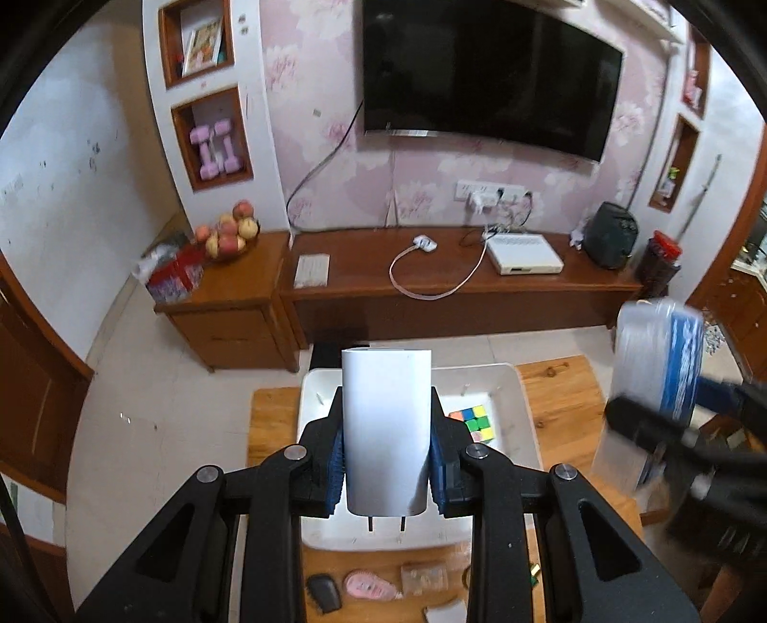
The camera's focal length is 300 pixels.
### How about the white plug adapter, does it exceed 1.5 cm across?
Yes.

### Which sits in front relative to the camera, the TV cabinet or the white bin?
The white bin is closer to the camera.

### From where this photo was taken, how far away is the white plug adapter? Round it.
I'd estimate 8 cm.

